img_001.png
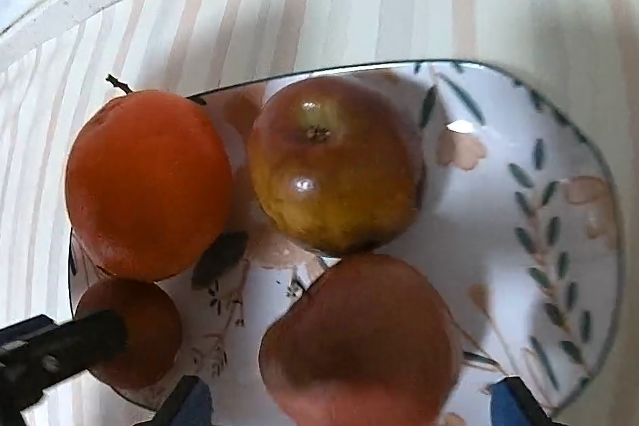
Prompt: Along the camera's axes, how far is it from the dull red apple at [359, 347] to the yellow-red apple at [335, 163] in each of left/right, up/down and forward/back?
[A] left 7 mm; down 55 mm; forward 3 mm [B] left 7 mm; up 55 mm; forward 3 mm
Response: B

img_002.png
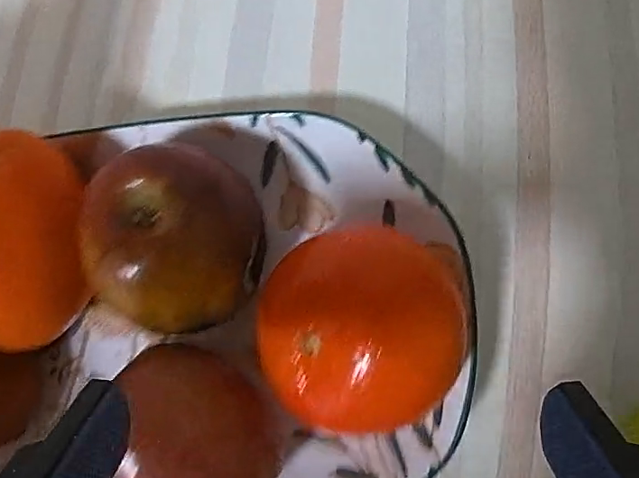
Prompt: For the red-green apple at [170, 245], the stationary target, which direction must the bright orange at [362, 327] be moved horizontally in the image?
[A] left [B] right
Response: A

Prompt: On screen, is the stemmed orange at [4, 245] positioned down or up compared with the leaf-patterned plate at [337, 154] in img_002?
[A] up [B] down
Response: B

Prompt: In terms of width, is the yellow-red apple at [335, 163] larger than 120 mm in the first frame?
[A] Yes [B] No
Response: B

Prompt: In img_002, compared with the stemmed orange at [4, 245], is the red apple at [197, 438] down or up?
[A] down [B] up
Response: A

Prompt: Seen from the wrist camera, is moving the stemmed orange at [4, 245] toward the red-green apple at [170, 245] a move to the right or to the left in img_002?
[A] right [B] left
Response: A

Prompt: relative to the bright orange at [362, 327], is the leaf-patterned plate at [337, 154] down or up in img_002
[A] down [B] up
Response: B

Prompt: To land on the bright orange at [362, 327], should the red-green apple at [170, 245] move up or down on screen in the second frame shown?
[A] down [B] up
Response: A

